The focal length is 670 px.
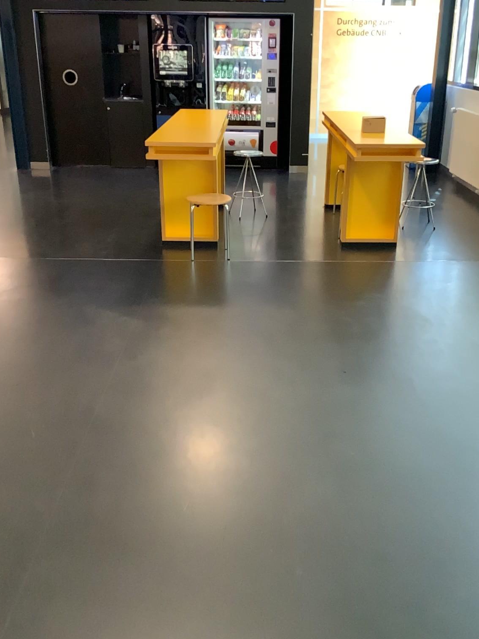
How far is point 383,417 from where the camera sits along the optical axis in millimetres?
3004

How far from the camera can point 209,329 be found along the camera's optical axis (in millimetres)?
3936

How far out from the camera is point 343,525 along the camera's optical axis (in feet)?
7.68

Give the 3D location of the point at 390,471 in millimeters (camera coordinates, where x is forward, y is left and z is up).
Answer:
(2627, -591, -595)

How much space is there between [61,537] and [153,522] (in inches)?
12.1

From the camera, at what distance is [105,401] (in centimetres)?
315

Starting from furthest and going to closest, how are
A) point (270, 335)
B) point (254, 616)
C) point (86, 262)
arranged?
1. point (86, 262)
2. point (270, 335)
3. point (254, 616)

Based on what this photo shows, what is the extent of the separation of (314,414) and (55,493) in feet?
3.84

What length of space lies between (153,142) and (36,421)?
262 cm

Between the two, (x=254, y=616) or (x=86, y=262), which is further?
(x=86, y=262)

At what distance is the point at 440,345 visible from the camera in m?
3.72

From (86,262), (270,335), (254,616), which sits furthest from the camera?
(86,262)

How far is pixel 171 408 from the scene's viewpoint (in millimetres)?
3104

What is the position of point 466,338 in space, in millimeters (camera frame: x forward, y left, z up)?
(3802, -1295, -110)

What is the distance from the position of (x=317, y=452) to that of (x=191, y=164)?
2807 millimetres

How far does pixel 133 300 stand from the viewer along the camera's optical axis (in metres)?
4.34

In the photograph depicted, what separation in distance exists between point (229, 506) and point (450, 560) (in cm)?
78

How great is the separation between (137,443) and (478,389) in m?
1.65

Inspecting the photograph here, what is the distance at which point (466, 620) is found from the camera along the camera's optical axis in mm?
1952

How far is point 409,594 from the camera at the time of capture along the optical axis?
2.04 meters

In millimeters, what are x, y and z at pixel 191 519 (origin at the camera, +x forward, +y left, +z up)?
(2389, 170, -702)
